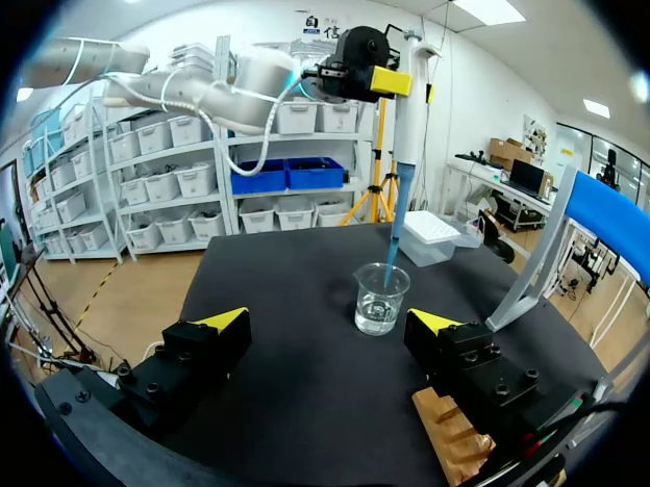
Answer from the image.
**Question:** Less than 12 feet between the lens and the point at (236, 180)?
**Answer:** yes

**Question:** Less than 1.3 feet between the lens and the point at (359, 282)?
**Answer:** yes

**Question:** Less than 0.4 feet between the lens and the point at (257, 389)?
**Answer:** no

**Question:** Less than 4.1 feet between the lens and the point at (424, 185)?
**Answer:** no

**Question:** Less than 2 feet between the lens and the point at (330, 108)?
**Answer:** no

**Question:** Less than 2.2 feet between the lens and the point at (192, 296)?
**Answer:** yes

